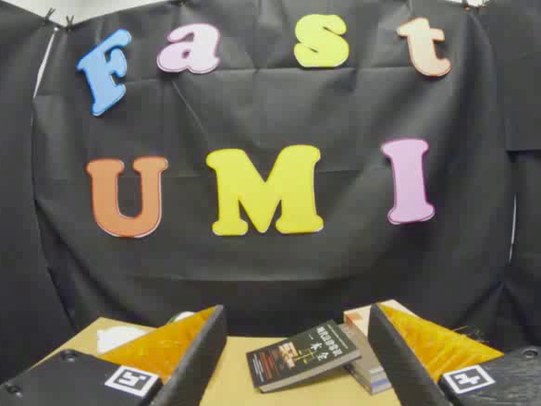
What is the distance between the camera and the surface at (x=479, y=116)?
I'd estimate 814 mm.

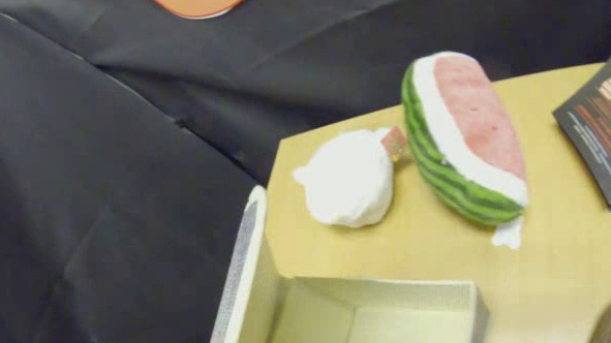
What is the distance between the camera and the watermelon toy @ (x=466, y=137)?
I'd estimate 374 mm.

